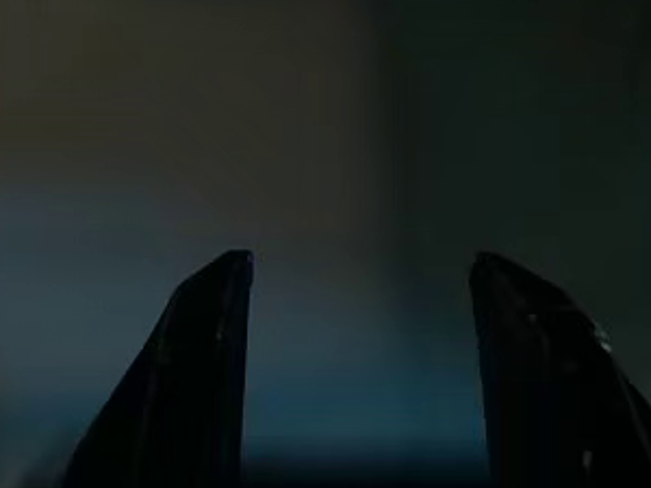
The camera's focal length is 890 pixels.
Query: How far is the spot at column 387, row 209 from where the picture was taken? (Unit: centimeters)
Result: About 89 cm.
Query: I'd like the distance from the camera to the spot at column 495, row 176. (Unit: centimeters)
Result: 93 cm.
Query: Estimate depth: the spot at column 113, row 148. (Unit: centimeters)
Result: The depth is 85 cm.
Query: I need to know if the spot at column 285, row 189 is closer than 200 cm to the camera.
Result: yes
